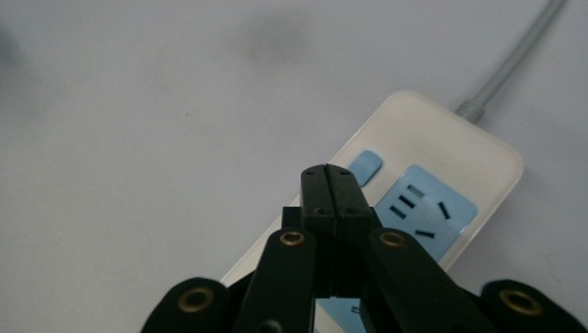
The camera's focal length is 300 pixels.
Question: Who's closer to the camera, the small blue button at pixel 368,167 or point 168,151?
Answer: The small blue button at pixel 368,167 is the nearer one.

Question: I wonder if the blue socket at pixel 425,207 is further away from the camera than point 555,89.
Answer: No

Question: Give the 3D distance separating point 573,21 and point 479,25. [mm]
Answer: ~47 mm

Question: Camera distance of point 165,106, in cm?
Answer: I'd estimate 22.0 cm.

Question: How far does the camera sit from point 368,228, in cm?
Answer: Close to 7.8 cm.

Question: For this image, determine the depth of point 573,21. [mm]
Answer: It's 170 mm away.

